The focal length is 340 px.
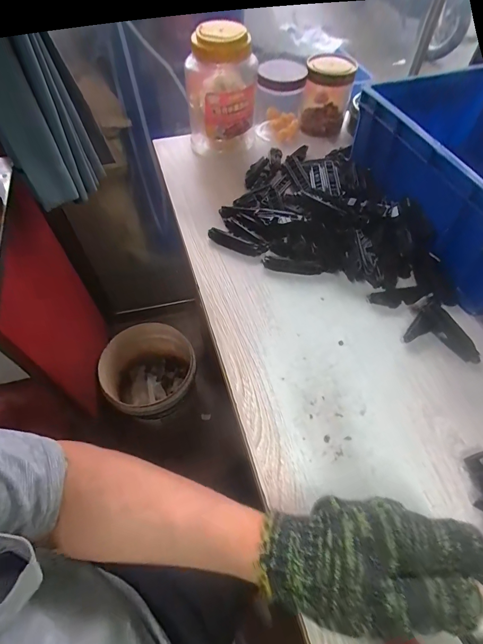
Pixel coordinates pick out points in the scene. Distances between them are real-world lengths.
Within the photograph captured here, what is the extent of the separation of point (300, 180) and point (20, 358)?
54.7 cm

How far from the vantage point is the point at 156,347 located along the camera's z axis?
108.5cm

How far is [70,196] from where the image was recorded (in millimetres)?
653

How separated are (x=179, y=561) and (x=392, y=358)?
0.290 meters

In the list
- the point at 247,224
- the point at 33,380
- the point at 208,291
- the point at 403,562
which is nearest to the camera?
the point at 403,562

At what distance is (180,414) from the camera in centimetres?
109.0

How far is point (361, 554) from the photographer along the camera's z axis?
213 mm

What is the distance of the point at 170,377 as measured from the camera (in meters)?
1.144

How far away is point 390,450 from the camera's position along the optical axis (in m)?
0.333

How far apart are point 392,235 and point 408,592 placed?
0.380m

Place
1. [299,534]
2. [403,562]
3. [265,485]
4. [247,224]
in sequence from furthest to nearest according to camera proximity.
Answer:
[247,224] > [265,485] > [299,534] > [403,562]

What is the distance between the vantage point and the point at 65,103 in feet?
1.301

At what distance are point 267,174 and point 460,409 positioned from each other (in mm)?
437

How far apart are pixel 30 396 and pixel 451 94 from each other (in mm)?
903

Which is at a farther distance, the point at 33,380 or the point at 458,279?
the point at 33,380

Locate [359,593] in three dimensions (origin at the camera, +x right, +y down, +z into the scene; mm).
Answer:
(69, 160, 201)

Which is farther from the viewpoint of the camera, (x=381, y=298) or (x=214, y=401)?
(x=214, y=401)

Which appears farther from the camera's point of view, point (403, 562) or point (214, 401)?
point (214, 401)

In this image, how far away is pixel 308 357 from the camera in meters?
0.388

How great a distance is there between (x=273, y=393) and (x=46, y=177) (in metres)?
0.590

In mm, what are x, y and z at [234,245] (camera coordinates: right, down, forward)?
(-9, -107, 479)

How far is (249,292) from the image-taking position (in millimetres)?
447

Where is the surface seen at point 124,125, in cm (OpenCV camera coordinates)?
(-35.0, -59.0, 102.8)
